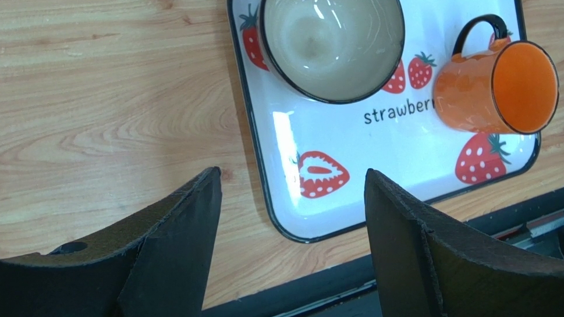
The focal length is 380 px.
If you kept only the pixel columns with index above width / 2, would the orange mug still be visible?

Yes.

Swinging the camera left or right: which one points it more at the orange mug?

Right.

